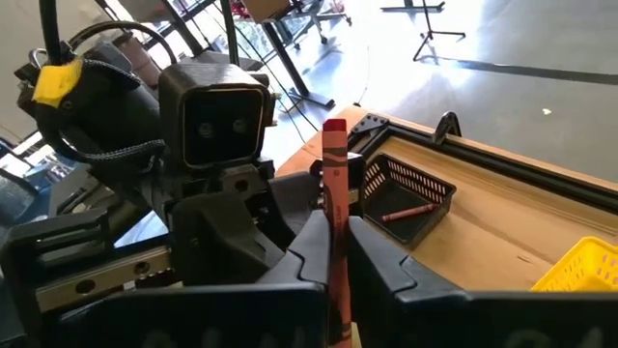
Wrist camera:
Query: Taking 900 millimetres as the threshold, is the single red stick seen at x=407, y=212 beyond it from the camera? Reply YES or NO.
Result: NO
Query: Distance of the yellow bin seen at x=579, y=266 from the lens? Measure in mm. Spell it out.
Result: three hundred twenty-eight millimetres
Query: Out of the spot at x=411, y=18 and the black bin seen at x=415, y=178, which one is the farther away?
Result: the spot at x=411, y=18
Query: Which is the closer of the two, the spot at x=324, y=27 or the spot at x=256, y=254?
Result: the spot at x=256, y=254
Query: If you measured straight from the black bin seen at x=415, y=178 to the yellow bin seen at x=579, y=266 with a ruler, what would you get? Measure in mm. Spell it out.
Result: two hundred twenty-seven millimetres
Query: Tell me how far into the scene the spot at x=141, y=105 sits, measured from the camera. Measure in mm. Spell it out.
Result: one hundred ninety-eight millimetres
